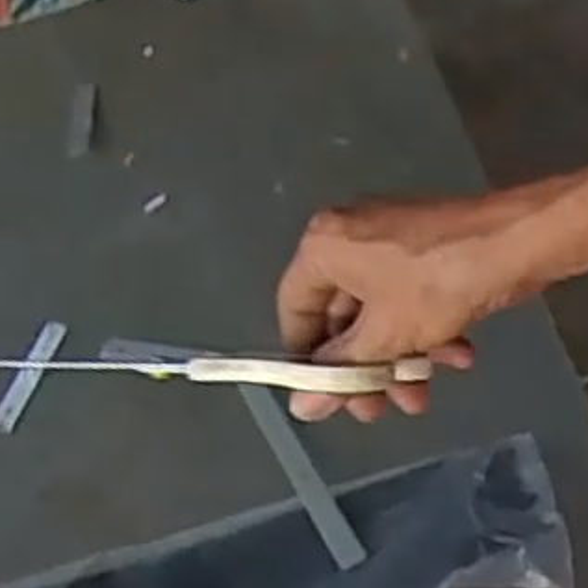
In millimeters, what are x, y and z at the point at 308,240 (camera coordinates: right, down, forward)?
(6, -22, 485)

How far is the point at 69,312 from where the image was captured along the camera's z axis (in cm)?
73.5

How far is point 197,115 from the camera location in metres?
0.832

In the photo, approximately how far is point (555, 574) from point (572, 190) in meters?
0.230

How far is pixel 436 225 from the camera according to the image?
0.448 m

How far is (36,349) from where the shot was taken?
71.1 cm

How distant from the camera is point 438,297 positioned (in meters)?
0.453

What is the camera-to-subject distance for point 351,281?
0.479m

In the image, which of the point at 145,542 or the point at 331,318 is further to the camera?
the point at 145,542

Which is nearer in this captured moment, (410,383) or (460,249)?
(460,249)

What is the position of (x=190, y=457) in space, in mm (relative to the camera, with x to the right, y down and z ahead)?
(-56, 88, 641)

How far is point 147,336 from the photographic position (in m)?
0.714

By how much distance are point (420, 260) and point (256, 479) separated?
9.07 inches

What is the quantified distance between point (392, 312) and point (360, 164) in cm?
34.1

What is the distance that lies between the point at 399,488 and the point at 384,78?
33.3 cm

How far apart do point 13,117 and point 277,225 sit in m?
0.228

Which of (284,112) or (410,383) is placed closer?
(410,383)

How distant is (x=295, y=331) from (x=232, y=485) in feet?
0.483

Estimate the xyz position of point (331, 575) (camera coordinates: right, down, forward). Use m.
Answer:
(0.019, 0.142, 0.594)

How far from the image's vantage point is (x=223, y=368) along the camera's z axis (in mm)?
514

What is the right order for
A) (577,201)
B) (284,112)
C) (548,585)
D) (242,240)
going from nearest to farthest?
(577,201) → (548,585) → (242,240) → (284,112)

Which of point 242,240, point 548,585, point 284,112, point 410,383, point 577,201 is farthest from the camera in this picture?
point 284,112

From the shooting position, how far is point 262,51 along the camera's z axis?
0.856m
